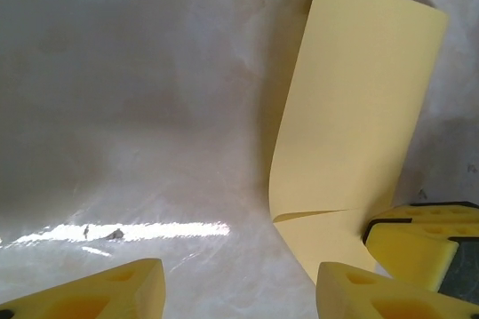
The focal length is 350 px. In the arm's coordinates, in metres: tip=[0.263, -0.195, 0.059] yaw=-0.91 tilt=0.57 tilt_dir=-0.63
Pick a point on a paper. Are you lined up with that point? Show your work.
Paper: pixel (371, 42)
Where the gripper would land: (177, 209)
Error right in the image ≈ 0.092 m
Error up in the image ≈ 0.060 m
Image right, in the arm's axes = (cos(yaw), sin(yaw)) = (cos(-0.91), sin(-0.91)) = (0.614, -0.790)
Image up, in the arm's axes = (-sin(yaw), cos(yaw)) = (0.790, 0.614)
Move = error right * image right + error up * image up = 0.092 * (0.614, -0.790) + 0.060 * (0.790, 0.614) = (0.104, -0.036) m
New position = tip + move = (0.263, -0.195) + (0.104, -0.036) = (0.367, -0.231) m
Length of the move = sqrt(0.104^2 + (-0.036)^2) = 0.110 m
Lined up (within 0.02 m)? 0.110 >= 0.02, so no
